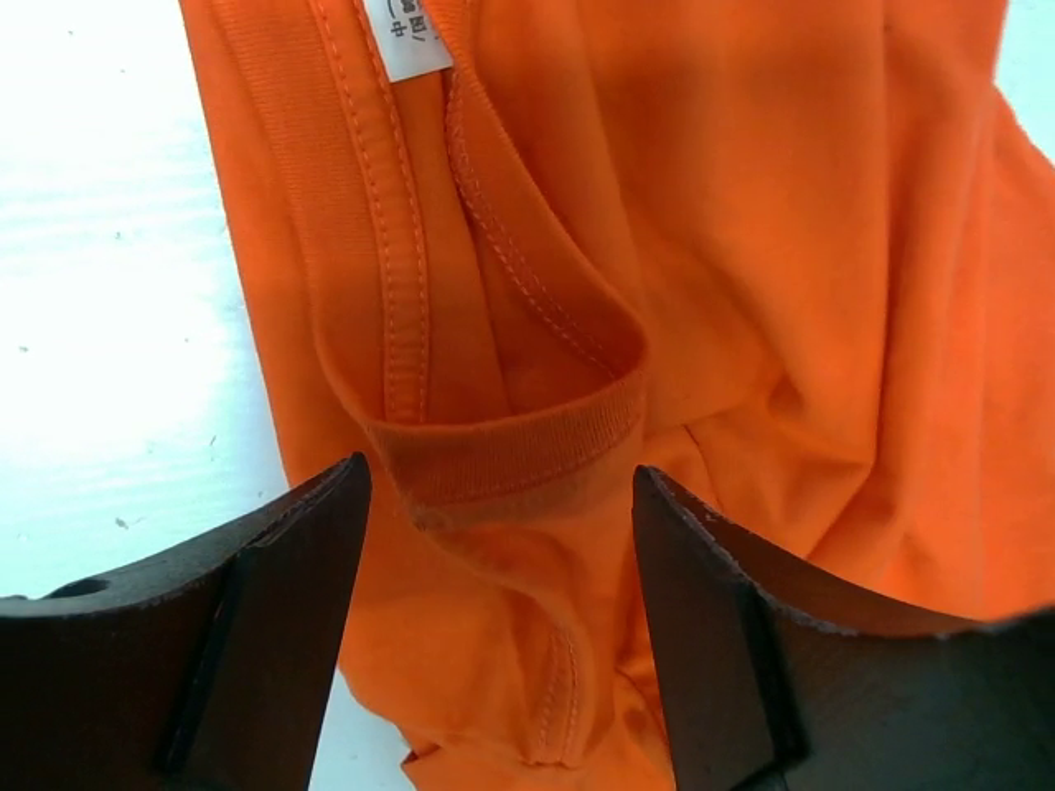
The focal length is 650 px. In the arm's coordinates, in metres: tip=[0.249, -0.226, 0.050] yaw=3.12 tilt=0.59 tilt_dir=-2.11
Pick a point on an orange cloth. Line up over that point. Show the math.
Orange cloth: pixel (731, 246)
Where the gripper would land: (485, 452)
Error right in the picture ≈ 0.067 m
Error up in the picture ≈ 0.047 m
Picture right, in the arm's axes = (cos(yaw), sin(yaw)) = (cos(3.12), sin(3.12)) = (-1.000, 0.022)
Picture up, in the arm's axes = (-sin(yaw), cos(yaw)) = (-0.022, -1.000)
Move = error right × picture right + error up × picture up = 0.067 × (-1.000, 0.022) + 0.047 × (-0.022, -1.000) = (-0.068, -0.046) m
New position = tip + move = (0.249, -0.226) + (-0.068, -0.046) = (0.181, -0.272) m
Length of the move = √((-0.068)² + (-0.046)²) = 0.082 m
Lined up before moving (within 0.02 m)? 0.082 ≥ 0.02, so no
